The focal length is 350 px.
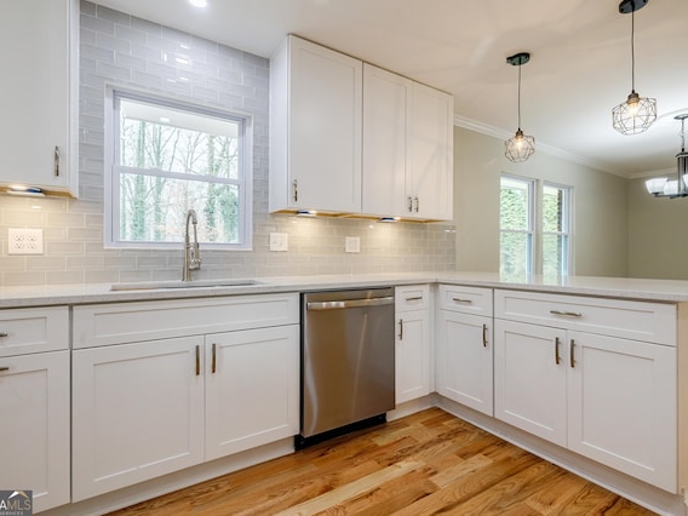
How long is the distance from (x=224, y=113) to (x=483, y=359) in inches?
89.2

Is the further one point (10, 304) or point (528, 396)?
point (528, 396)

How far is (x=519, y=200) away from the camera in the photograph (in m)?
4.21

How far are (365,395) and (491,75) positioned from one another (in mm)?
2468

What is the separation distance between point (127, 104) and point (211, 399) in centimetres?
171

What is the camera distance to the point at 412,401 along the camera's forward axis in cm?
247

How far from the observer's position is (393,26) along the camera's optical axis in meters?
2.08

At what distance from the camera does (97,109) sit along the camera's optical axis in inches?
73.7

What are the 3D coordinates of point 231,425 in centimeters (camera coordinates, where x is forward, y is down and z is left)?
(171, 82, 55)

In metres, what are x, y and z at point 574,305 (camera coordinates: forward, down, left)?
(1.73, 0.23, -1.13)

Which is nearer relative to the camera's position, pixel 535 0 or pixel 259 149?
pixel 535 0

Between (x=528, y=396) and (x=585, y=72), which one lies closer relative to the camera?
(x=528, y=396)

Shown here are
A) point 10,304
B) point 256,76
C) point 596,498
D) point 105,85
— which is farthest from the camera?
point 256,76

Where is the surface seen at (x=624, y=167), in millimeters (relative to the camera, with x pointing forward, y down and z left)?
(5380, -1377, -4276)

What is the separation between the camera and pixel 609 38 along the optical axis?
7.14ft

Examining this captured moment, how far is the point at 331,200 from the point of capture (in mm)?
2334

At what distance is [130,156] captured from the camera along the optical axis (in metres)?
2.03

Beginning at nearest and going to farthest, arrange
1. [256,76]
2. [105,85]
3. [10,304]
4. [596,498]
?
[10,304], [596,498], [105,85], [256,76]

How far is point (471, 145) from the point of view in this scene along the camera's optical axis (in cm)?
357

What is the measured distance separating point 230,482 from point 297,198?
61.6 inches

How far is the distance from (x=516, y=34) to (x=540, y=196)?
2.59 meters

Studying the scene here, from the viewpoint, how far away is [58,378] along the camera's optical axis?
135 centimetres

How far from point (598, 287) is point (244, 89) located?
2329mm
